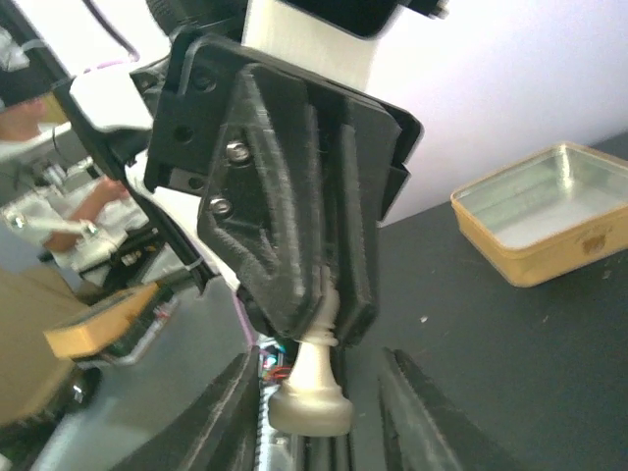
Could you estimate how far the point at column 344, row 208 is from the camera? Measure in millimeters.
103mm
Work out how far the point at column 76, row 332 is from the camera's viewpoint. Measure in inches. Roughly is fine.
26in
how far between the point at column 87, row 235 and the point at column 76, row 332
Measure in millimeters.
670mm
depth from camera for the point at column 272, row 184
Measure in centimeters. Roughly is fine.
10cm
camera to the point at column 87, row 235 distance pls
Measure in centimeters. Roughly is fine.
123cm
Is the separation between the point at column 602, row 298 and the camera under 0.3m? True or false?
false
